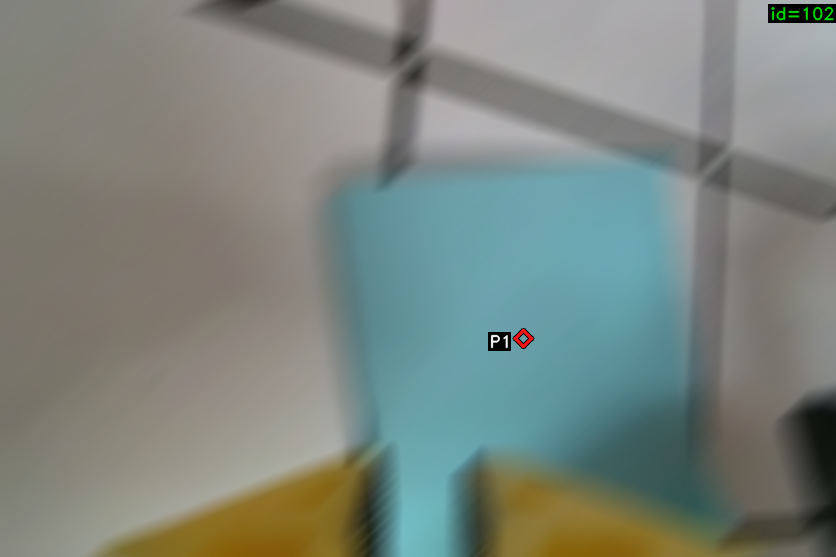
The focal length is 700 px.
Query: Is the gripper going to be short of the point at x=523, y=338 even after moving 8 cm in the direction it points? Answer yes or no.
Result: no
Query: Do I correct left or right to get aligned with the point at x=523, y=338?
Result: right
